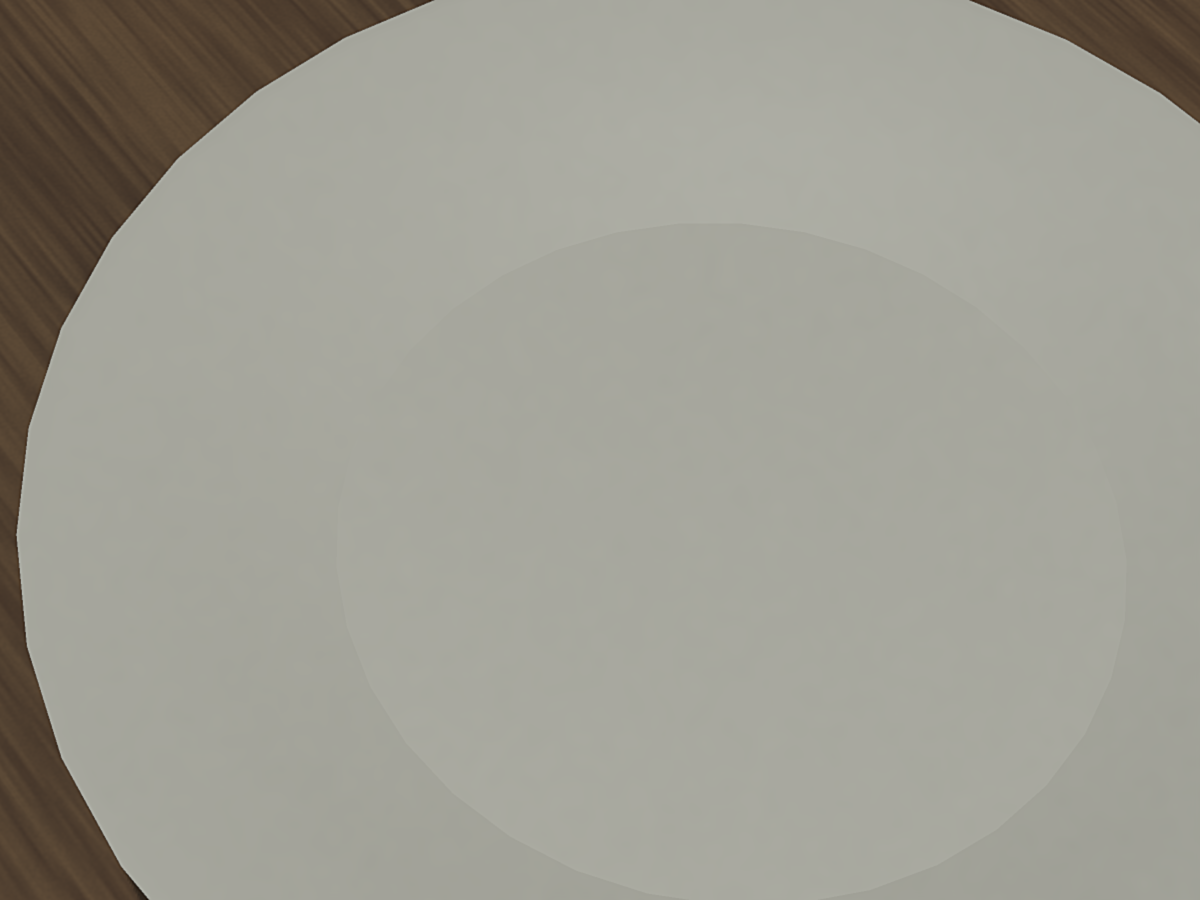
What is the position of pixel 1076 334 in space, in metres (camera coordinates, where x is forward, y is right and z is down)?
(0.439, 0.086, -0.021)

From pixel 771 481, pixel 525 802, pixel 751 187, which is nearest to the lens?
pixel 525 802

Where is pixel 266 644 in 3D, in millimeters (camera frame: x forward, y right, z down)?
(396, -55, 32)

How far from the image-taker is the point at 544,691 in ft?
1.306

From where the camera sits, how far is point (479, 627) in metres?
0.404

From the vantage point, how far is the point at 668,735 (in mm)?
395

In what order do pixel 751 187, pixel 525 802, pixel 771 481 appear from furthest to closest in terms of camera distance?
1. pixel 751 187
2. pixel 771 481
3. pixel 525 802

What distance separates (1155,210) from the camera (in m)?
0.443

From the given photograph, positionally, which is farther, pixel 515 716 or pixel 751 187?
pixel 751 187

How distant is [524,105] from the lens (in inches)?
17.87

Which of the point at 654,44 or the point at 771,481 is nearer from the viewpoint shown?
the point at 771,481

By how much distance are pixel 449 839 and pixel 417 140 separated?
137mm

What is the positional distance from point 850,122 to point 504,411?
3.53 inches

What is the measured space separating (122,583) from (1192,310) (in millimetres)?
195

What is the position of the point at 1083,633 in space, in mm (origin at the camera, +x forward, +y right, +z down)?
(408, 82, 31)

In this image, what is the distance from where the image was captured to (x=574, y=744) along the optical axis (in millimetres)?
393

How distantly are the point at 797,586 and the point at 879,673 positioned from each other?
0.021 meters

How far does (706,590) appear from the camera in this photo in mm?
410

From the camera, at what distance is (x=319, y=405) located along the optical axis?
1.391 feet

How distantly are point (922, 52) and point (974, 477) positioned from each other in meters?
0.088

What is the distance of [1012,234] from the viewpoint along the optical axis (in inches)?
17.64

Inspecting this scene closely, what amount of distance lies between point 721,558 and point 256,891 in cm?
10.1
